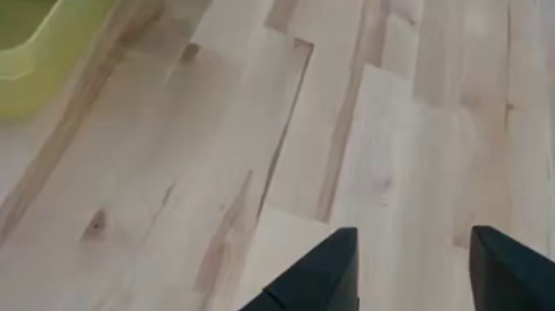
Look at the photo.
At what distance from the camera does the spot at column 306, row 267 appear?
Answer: 83 mm
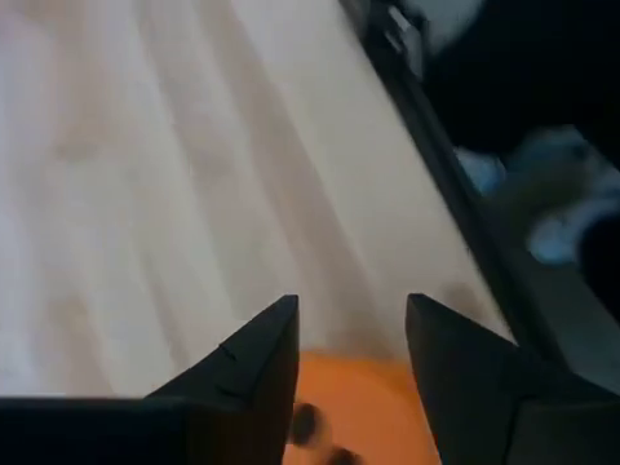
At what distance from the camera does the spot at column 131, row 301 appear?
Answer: 271 mm
